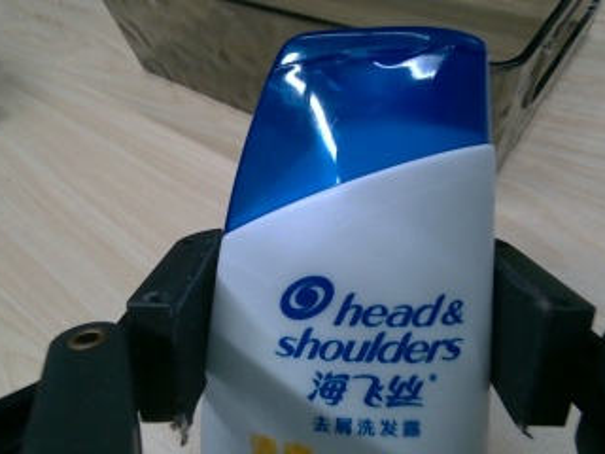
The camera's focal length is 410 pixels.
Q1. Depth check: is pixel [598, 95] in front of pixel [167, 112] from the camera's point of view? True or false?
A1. true

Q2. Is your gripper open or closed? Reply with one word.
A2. Open

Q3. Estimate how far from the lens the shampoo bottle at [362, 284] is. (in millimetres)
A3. 73 millimeters

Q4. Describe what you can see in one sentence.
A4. My gripper's black jaws are on either side of a white and blue Head & Shoulders bottle, with a pale wood-grain surface and a shiny, see-through brownish container behind it.

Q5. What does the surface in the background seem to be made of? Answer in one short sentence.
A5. It seems to be made of light-coloured wood or a wood-effect material.

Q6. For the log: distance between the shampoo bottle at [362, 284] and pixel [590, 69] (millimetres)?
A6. 230 millimeters

